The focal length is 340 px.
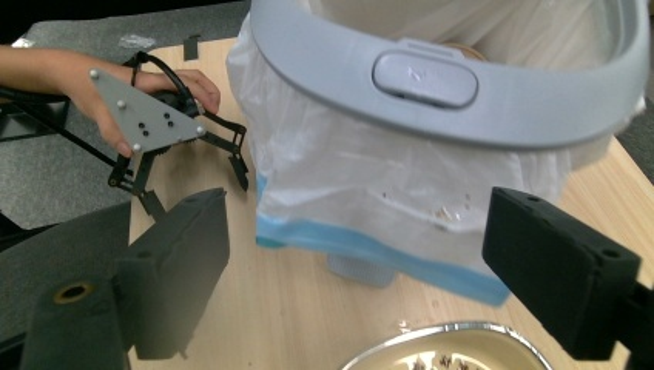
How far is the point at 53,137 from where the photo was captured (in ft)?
3.908

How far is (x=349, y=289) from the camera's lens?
33.5cm

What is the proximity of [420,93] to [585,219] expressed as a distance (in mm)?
361

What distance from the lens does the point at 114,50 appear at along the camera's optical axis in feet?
4.582

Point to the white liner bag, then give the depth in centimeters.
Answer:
(370, 185), 16.4 centimeters

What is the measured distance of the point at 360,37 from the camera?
14.1 centimetres

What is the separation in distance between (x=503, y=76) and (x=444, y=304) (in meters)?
0.259

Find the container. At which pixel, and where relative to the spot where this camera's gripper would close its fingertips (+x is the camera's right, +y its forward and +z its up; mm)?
(449, 349), offset (71, 103, -100)

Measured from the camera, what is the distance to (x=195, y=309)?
0.077 m

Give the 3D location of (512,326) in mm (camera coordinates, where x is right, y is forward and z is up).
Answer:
(180, 321, -137)

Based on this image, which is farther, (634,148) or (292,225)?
(634,148)

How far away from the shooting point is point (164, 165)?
1.315 ft

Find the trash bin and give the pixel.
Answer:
(449, 85)

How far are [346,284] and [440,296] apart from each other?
0.094 metres

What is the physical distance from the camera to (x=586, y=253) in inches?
2.55

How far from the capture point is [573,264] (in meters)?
0.068

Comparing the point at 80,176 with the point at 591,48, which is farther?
the point at 80,176

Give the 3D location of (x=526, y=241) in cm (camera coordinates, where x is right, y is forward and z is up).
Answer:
(4.9, 8.1, -1.4)

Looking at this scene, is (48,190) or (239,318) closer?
(239,318)

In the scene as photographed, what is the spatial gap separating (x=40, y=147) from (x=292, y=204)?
140.6 cm
